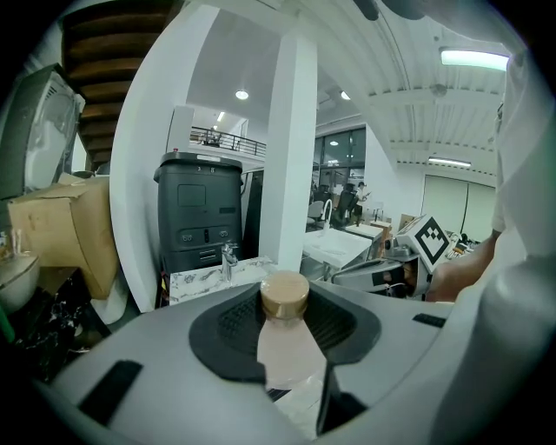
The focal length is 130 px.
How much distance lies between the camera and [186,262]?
71.4 centimetres

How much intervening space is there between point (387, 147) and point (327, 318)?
4346mm

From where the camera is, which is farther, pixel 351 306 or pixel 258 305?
pixel 258 305

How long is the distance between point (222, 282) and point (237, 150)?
5746mm

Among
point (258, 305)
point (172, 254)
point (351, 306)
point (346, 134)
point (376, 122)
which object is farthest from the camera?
point (346, 134)

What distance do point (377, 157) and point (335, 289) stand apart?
6134 millimetres

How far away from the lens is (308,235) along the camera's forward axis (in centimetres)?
121.0

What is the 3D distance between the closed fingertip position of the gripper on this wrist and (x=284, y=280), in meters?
0.013

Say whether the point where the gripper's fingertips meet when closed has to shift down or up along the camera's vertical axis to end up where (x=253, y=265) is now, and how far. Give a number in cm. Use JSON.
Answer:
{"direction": "down", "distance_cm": 17.3}

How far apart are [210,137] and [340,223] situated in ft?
19.792

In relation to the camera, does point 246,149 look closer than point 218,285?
No

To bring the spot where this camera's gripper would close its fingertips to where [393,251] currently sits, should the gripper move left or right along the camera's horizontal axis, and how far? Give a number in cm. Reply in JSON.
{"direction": "right", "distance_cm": 18.9}

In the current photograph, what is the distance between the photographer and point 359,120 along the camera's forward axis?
4.279 metres

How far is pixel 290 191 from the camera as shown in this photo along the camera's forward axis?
2.345ft

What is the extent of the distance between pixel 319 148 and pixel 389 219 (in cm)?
473.9

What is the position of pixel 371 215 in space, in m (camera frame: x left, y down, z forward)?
(-3.385, -0.197, 4.240)

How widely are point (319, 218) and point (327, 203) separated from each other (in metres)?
1.332

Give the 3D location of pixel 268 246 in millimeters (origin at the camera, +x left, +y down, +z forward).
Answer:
(74, 174, 863)

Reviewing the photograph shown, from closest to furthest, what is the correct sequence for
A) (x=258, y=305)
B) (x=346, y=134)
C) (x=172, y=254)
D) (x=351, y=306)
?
(x=351, y=306), (x=258, y=305), (x=172, y=254), (x=346, y=134)

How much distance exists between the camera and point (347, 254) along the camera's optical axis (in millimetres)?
866

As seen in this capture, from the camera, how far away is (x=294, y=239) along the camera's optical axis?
81.7 cm

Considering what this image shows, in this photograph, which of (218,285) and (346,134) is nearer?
(218,285)

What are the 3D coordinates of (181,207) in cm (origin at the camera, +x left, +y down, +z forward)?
(56.6, -7.6, 65.4)

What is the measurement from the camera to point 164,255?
65.5 cm

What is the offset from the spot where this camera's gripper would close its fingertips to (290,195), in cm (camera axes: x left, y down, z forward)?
(-5.6, -19.0, 61.1)

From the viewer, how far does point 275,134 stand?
72.5cm

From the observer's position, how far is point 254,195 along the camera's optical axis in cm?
117.6
